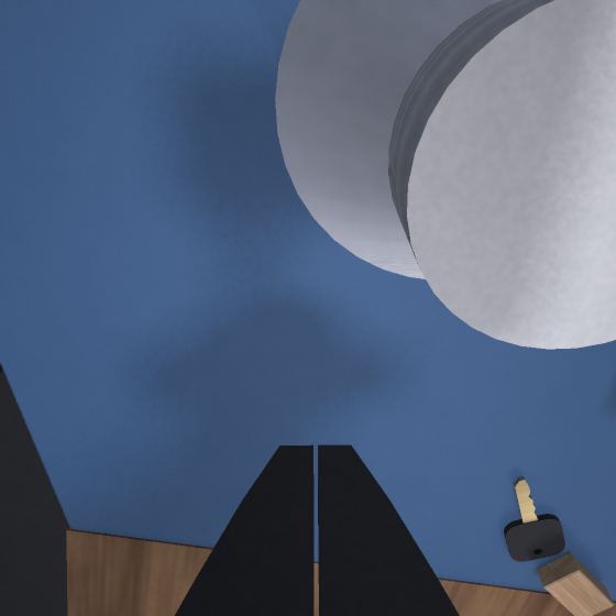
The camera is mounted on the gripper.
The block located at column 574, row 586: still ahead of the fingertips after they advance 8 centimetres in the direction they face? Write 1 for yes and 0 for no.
1
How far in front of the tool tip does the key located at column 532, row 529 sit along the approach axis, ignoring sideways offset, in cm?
11.0
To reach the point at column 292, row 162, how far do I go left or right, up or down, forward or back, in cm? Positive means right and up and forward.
(-0.4, 4.6, 1.4)
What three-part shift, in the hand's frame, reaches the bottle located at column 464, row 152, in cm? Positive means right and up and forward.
(1.1, 5.7, -2.6)
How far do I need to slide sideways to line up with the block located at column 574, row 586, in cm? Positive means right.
12.2
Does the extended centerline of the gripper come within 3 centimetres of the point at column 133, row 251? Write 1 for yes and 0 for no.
0
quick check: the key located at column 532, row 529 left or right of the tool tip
right
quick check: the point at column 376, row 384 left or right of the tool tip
right
